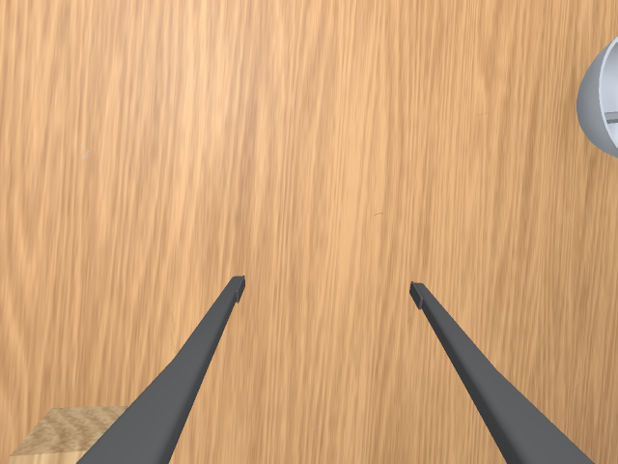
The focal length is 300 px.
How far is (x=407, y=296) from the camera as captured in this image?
210 millimetres

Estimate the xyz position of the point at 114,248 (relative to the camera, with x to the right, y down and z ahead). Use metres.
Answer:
(-0.099, 0.009, 0.155)

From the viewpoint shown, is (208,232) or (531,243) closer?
(208,232)

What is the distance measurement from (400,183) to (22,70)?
21.1 centimetres

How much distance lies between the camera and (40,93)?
14.5 cm

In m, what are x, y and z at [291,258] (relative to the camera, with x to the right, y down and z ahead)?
(-0.011, 0.016, 0.184)

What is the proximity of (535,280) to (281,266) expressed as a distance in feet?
0.699

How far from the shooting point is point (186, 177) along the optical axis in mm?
165

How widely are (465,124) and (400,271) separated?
4.72 inches

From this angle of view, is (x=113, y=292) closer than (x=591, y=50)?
Yes

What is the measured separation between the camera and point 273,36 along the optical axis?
7.05 inches

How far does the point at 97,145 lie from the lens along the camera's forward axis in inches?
5.99

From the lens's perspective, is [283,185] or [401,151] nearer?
[283,185]

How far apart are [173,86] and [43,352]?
14.7 cm

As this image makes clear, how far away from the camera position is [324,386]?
0.631 ft

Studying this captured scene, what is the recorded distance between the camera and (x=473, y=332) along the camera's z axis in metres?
0.229

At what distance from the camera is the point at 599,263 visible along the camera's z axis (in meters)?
0.273
